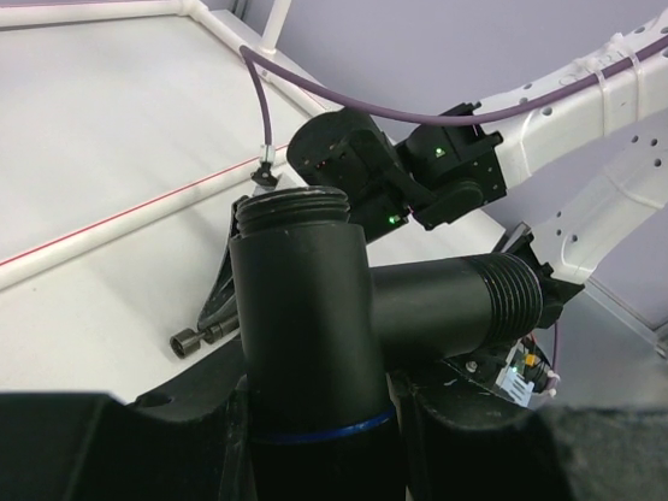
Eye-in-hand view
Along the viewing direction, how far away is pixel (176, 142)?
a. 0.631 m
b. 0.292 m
a.
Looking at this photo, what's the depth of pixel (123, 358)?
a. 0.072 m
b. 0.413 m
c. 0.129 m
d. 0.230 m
b.
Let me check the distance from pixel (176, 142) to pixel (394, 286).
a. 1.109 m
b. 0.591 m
b.
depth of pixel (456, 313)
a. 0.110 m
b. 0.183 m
a.
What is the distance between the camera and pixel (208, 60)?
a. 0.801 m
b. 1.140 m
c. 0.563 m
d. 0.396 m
a.
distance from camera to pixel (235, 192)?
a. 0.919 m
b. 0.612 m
b.
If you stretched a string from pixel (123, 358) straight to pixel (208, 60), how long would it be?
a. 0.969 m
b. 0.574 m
b.
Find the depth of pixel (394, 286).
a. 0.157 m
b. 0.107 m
b.
